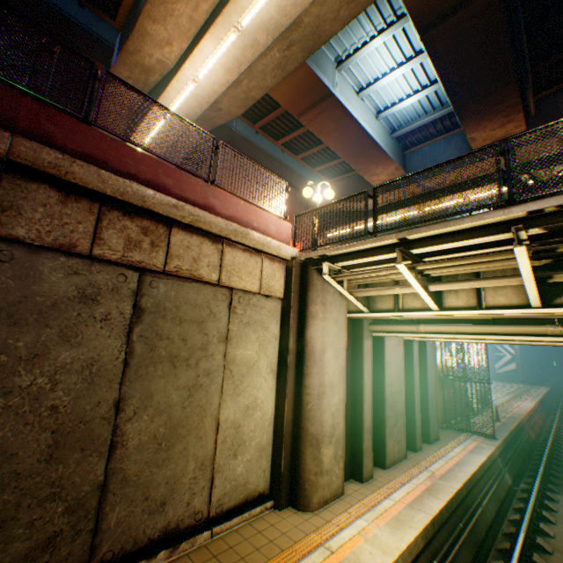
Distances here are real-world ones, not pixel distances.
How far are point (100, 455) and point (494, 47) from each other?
1546cm

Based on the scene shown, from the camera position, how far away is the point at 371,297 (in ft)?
27.2

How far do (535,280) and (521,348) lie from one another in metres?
55.8

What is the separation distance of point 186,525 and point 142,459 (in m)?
1.64

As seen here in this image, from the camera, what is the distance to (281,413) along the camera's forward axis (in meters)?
6.86

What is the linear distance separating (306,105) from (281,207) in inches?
265

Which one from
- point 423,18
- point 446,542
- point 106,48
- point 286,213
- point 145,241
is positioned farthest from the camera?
point 286,213

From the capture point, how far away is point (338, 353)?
7.72 metres

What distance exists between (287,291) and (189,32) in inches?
346

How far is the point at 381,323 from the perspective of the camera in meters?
9.41

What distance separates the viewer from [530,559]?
6.95m

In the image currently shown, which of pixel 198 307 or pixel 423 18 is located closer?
pixel 198 307

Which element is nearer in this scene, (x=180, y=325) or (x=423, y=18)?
(x=180, y=325)

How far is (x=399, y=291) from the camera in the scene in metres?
6.89

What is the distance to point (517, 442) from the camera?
49.3 ft

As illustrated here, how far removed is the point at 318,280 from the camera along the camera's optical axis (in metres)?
7.54

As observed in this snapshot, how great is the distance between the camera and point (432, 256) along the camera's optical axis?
624 cm

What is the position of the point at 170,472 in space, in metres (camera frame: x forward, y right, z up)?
(5.08, -2.01, -3.45)

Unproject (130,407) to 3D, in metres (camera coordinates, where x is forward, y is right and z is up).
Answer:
(4.74, -2.54, -2.12)

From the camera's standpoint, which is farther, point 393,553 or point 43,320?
point 393,553

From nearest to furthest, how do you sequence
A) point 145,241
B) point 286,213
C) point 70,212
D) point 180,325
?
point 70,212 < point 145,241 < point 180,325 < point 286,213

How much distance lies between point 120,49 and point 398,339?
1490cm

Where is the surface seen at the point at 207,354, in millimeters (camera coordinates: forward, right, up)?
(5852, -1545, -1509)
